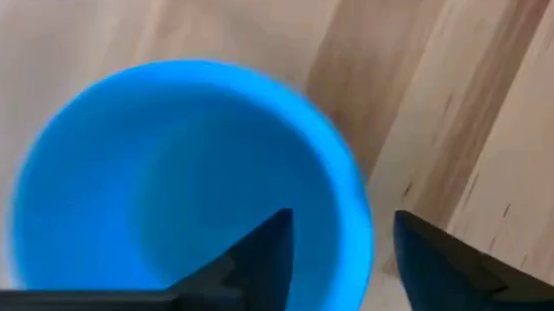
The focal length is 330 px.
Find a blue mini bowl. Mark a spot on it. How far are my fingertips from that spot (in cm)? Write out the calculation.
Where the fingertips would meet: pixel (350, 228), depth ≈ 11.0 cm
Blue mini bowl: pixel (176, 188), depth ≈ 15.4 cm
Forward = object depth - fingertip depth = 15.4 - 11.0 = 4.4 cm
Right of the fingertips ≈ -7.8 cm
Down from the fingertips ≈ -1.1 cm
Distance = √(forward² + right² + down²) = √(4.4² + (-7.8)² + (-1.1)²) = 9.0 cm
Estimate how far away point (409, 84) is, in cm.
15.1
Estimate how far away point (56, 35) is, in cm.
14.6
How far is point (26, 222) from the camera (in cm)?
11.2
